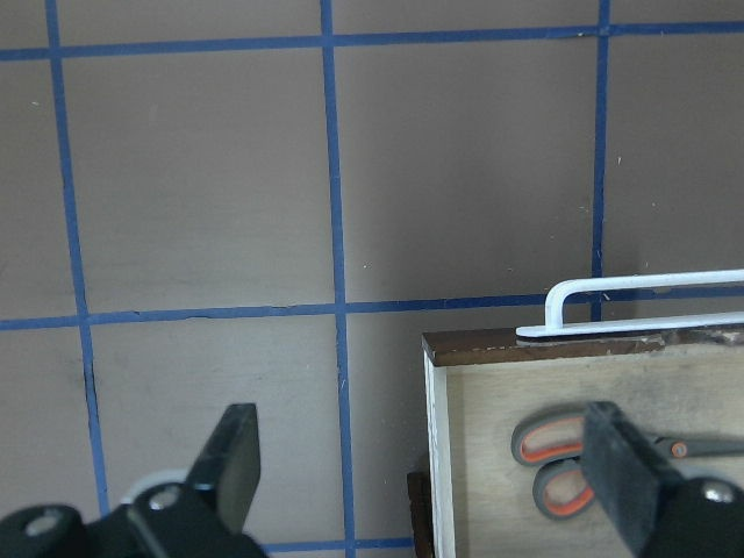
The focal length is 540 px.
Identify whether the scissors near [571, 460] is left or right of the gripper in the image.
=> right
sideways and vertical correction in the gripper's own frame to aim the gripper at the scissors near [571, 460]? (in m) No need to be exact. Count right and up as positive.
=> 0.12, -0.14
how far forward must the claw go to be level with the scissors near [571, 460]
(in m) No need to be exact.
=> 0.21
